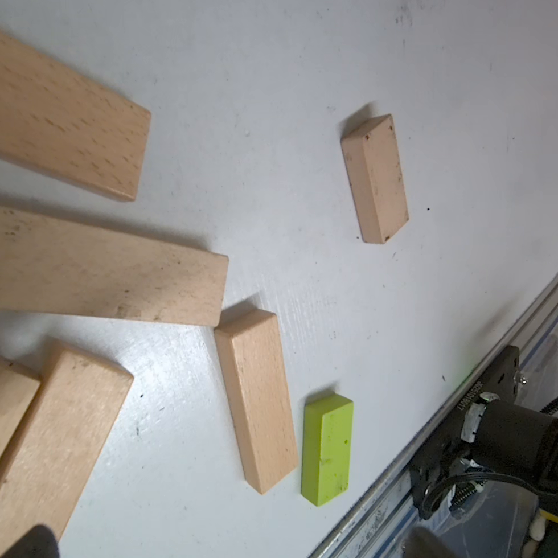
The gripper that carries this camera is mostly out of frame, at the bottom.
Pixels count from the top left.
1. Quick one: lateral offset from the jaws to the lime green block at (327, 448)?
A: left: 0.059m
B: right: 0.059m
B
2. Quick one: lateral offset from the jaws to the metal rail at (389, 508)?
A: left: 0.133m
B: right: 0.133m
B
3. Distance from the jaw tips to the lime green block at (327, 448) along the approach axis?
A: 0.064m
B: 0.112m
B
4. Give me the depth of the metal rail at (389, 508).
A: 0.317m
B: 0.212m
A
